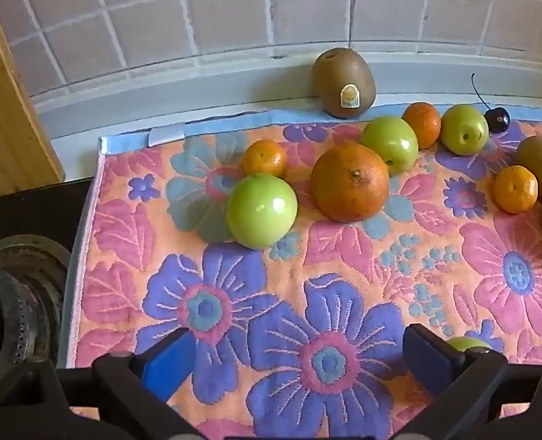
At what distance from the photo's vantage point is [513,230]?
0.926 ft

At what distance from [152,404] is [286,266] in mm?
213

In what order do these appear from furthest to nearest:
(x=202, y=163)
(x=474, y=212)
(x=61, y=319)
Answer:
(x=202, y=163)
(x=474, y=212)
(x=61, y=319)

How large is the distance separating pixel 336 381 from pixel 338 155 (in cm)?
15.5

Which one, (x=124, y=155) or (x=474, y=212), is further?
(x=124, y=155)

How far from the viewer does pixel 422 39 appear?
0.350 meters

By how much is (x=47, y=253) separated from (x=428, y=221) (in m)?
0.326

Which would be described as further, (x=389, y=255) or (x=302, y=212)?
(x=302, y=212)

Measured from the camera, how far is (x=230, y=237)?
0.976 feet

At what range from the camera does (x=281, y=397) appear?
230 millimetres

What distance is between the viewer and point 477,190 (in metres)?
0.306

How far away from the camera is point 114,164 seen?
33.4 cm

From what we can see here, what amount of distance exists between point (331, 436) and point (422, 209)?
19.0 cm

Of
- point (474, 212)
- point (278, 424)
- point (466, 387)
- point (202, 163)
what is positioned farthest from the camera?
point (202, 163)

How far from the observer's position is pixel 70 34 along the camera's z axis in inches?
12.33

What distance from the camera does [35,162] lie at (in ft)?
1.077

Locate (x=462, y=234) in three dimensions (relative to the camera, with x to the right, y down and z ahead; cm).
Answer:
(15.3, 1.1, 28.4)

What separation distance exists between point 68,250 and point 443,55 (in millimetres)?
417

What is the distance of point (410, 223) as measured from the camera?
0.294 metres

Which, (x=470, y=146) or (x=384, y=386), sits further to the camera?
(x=470, y=146)

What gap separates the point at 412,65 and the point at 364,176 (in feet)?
0.606

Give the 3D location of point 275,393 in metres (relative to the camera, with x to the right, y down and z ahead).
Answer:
(0.002, 0.111, 0.233)

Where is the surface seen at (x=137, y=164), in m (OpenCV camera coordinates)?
(-0.119, -0.050, 0.330)
